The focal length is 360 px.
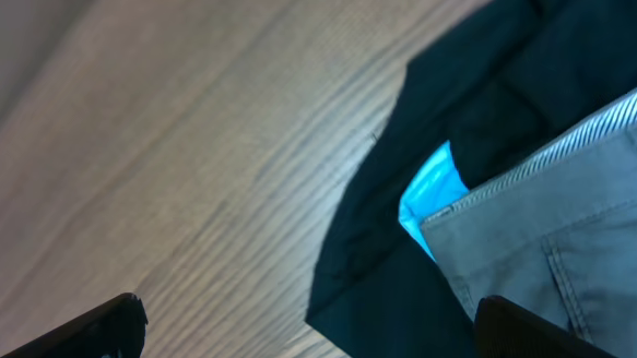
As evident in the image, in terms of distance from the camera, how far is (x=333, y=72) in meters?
0.27

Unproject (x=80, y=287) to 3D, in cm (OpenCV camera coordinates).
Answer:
(-23.4, 10.7, 33.8)

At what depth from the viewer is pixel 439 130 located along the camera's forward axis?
0.24 metres

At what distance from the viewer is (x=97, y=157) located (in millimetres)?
340

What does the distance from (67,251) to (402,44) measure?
367 mm

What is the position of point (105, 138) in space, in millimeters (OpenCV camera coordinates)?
(-207, -40, 338)

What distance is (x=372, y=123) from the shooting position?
0.848ft

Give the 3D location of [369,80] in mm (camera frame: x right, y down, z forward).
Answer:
(37, -72, 261)

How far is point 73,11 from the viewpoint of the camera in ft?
1.16

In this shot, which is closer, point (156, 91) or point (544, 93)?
point (544, 93)

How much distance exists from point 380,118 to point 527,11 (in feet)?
0.36

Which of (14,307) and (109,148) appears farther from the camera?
(14,307)

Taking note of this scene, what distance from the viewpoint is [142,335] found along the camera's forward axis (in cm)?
9.5

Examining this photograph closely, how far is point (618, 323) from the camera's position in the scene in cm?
18.4

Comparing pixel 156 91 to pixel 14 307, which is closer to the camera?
pixel 156 91

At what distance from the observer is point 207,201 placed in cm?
29.8

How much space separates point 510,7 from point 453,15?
3.4 centimetres

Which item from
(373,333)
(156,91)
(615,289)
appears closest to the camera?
(615,289)

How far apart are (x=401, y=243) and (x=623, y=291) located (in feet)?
0.38

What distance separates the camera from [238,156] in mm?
291

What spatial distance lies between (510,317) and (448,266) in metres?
0.14

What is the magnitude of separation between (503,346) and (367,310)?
0.550 feet

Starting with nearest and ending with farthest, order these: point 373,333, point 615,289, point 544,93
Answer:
1. point 615,289
2. point 544,93
3. point 373,333
